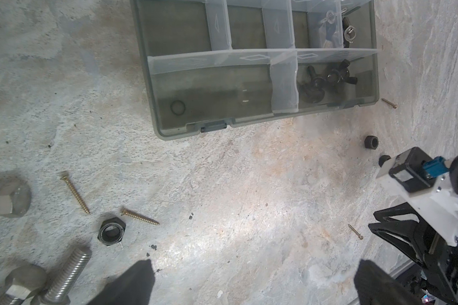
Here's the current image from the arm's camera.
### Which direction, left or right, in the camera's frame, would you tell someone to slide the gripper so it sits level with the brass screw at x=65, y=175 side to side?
left

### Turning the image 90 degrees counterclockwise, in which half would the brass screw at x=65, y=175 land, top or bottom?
bottom

